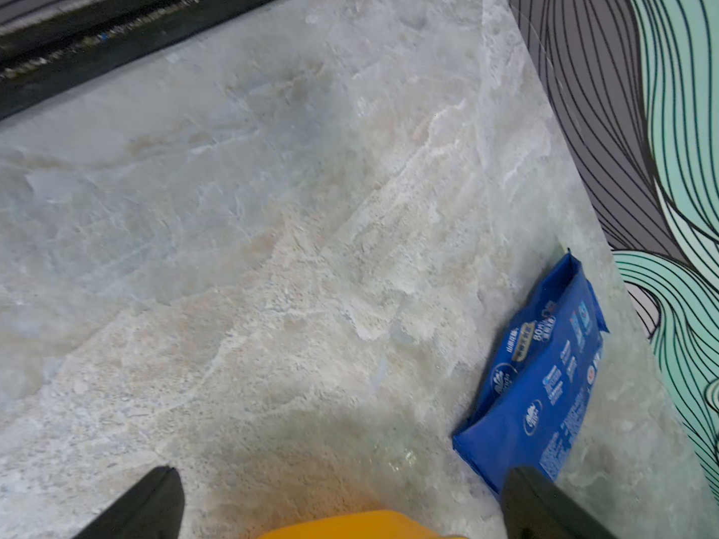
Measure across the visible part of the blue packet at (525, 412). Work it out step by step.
True size ≈ 20.4 cm
Edges: (489, 487), (590, 284)
Apparent size = √((590 − 489)² + (487 − 284)²) = 227 px
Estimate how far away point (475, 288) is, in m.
0.294
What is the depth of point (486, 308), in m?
0.299
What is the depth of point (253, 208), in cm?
19.9
